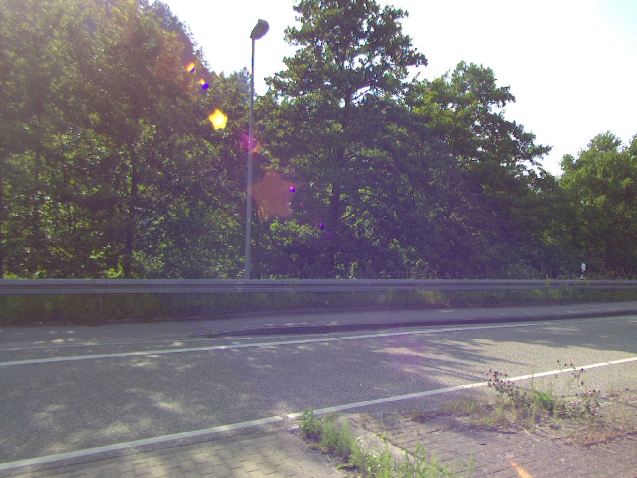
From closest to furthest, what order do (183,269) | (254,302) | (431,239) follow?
(254,302), (183,269), (431,239)

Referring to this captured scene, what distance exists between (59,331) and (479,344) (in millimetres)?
7867

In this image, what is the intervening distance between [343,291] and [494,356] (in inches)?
241

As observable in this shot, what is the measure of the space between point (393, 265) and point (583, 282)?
714cm

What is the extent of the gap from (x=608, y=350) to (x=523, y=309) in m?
5.80

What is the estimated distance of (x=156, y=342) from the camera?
8452 mm

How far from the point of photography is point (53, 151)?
39.1 feet

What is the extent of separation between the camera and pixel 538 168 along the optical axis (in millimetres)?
26666

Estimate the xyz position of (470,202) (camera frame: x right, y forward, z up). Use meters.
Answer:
(7.37, 22.66, 1.71)

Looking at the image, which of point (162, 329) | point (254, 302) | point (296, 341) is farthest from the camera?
point (254, 302)

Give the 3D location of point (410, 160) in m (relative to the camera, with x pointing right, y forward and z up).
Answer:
(3.48, 17.88, 2.83)

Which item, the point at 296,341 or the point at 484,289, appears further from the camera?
the point at 484,289

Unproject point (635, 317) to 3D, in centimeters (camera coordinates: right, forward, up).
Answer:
(914, 1300, -217)

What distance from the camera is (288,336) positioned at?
359 inches

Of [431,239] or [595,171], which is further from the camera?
[595,171]

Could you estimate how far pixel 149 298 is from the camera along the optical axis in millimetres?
11119

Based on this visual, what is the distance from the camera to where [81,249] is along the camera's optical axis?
12.9m

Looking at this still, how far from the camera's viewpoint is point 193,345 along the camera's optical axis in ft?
26.9

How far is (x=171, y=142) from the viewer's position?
1273cm

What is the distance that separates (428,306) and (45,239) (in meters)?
10.3

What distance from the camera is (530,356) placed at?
7254 millimetres

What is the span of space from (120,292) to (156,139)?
371 centimetres

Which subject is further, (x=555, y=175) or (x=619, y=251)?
(x=555, y=175)
